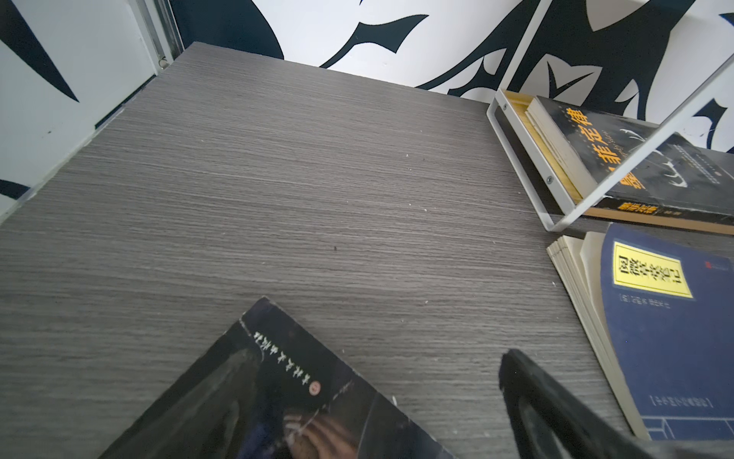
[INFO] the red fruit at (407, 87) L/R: not in frame
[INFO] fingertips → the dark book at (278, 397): 5.6 cm
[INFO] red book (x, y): no red book visible
